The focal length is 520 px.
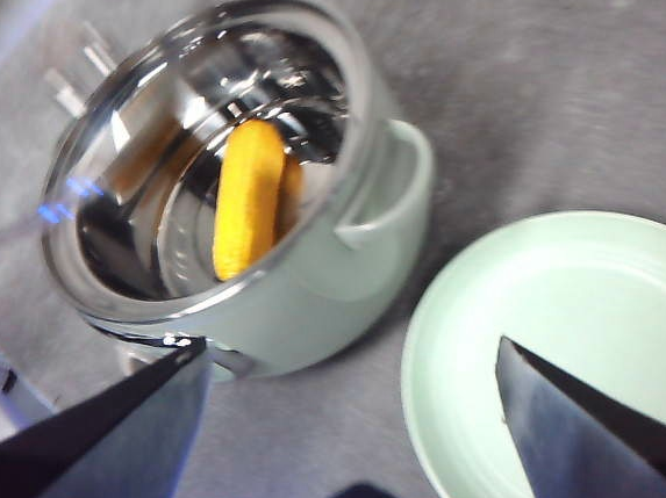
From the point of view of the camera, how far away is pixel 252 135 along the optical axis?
386 millimetres

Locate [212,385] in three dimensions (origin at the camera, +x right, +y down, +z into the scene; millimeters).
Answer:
(-94, 108, 416)

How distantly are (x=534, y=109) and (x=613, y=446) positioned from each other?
1.185ft

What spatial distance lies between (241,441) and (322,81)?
0.27 meters

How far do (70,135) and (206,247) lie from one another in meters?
0.12

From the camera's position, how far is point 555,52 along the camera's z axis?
0.41m

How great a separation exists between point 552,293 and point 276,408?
20.8 centimetres

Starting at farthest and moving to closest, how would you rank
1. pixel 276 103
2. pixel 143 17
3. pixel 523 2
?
1. pixel 143 17
2. pixel 523 2
3. pixel 276 103

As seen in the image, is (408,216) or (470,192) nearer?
(408,216)

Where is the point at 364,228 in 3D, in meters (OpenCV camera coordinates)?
(0.016, -0.011, 0.267)

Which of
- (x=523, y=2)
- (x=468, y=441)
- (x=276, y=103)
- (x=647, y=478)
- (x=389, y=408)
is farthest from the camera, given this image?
(x=523, y=2)

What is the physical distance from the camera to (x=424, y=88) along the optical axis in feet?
1.49

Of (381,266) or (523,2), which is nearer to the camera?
(381,266)

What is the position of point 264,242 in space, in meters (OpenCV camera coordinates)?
(-0.046, -0.005, 0.357)

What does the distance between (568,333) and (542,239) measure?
2.40 inches

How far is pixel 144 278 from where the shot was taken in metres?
0.39

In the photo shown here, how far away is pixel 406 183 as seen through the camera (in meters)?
0.29

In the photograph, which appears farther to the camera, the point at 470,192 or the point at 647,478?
the point at 470,192

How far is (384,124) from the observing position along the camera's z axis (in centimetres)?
28.8

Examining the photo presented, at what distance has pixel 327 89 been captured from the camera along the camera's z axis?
1.260 feet

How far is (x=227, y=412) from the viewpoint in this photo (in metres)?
0.40

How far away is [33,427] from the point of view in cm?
8.8

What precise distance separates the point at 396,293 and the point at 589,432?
0.862ft
